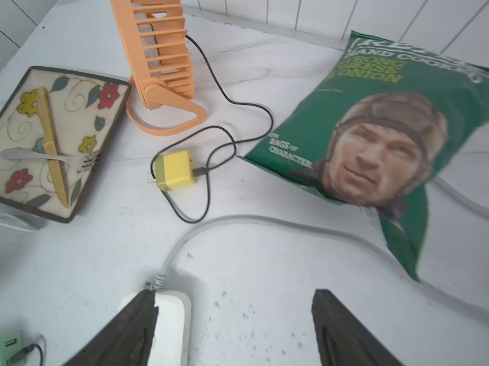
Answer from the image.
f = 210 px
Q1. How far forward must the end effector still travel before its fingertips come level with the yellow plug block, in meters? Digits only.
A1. 0.175

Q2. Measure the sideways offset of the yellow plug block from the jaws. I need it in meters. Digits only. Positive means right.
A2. -0.082

